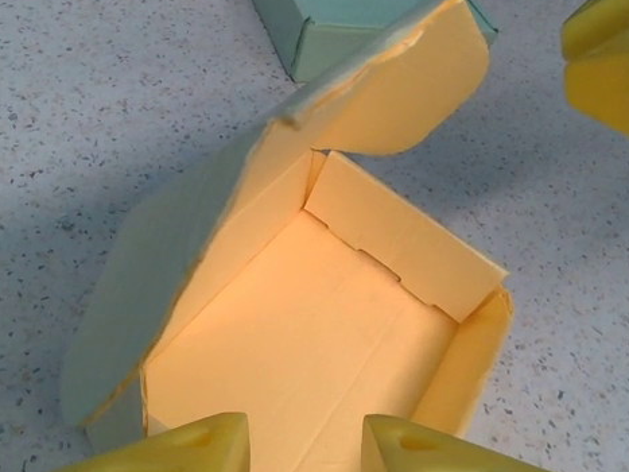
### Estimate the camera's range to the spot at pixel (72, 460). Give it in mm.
177mm

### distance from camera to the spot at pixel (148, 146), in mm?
272mm

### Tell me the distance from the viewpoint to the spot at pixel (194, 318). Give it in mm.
221mm

